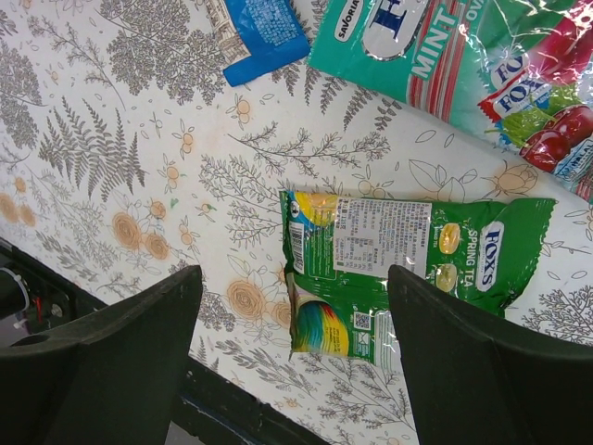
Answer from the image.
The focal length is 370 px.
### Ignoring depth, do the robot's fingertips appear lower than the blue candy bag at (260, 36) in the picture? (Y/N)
Y

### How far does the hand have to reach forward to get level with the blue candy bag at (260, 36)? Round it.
about 6 in

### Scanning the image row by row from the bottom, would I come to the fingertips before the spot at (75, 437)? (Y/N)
N

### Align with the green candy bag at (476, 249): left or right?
right

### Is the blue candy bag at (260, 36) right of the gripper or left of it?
left

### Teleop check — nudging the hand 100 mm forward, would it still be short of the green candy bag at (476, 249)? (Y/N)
N

